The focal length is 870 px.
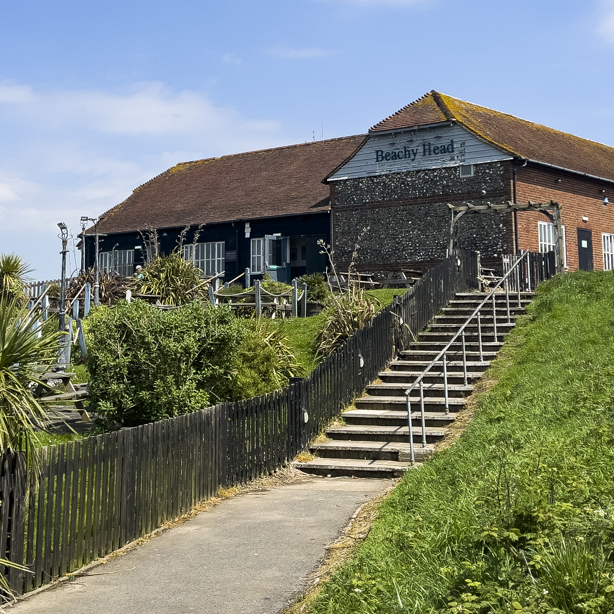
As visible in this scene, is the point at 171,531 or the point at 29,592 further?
the point at 171,531

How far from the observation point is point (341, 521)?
1045 cm

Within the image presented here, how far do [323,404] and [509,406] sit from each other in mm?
3569

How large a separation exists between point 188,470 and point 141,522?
1335mm

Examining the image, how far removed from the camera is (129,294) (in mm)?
21124

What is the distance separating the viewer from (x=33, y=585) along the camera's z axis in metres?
8.16

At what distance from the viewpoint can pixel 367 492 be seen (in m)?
12.1

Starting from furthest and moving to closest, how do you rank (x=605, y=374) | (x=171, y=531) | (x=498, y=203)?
(x=498, y=203) → (x=605, y=374) → (x=171, y=531)

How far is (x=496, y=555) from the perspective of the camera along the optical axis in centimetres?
613

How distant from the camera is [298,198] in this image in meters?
39.7

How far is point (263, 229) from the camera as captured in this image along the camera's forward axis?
40011mm

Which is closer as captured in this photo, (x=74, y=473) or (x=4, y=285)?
(x=74, y=473)

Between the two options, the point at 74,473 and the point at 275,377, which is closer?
the point at 74,473

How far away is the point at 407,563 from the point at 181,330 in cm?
836

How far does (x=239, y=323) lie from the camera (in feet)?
52.4

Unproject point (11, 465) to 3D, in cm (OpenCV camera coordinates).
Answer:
(-280, 150, 808)

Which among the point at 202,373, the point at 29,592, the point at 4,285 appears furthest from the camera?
the point at 4,285

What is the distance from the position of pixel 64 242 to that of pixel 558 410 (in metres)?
17.7

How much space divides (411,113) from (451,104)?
173 centimetres

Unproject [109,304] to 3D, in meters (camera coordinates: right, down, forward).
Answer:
(-5.94, -0.09, 25.82)

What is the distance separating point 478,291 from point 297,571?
16253mm

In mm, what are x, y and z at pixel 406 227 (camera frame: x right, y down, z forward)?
(4011, -3186, 35164)

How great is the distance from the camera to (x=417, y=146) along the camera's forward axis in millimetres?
35105
